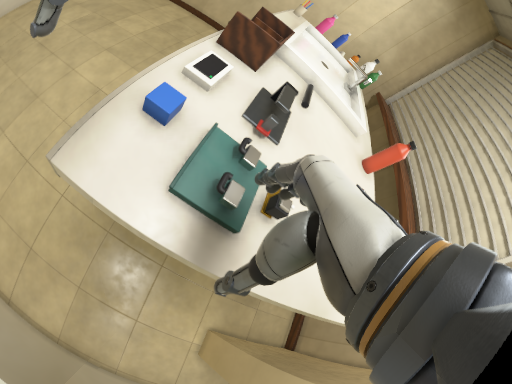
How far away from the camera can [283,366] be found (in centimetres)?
56.6

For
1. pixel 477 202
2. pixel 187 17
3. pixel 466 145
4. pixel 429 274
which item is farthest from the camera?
pixel 187 17

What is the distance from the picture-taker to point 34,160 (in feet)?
2.13

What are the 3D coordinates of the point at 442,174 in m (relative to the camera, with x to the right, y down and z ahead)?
(1.247, -0.117, 0.989)

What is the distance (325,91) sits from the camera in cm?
65.9

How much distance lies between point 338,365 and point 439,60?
9.250ft

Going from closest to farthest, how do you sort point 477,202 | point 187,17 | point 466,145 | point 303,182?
point 303,182, point 477,202, point 466,145, point 187,17

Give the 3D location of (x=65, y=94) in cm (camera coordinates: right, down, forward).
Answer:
(-121.5, -62.2, 81.8)

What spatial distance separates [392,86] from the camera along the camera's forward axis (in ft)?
5.86

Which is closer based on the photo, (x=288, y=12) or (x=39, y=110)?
(x=39, y=110)

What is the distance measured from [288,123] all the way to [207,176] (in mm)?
291

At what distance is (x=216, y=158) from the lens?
0.32m

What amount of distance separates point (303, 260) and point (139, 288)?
1066 millimetres

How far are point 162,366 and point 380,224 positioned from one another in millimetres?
1252

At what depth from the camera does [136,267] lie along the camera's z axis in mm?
878

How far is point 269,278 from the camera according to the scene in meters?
0.11

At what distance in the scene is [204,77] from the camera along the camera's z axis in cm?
35.4

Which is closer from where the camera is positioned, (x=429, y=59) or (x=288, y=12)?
(x=288, y=12)

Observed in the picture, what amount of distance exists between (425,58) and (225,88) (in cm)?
239.8

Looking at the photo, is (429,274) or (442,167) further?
(442,167)

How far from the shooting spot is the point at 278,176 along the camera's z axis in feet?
0.57

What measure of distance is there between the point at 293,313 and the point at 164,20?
9.656 feet

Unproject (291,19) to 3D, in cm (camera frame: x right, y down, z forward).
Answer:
(21.9, -106.5, 95.9)
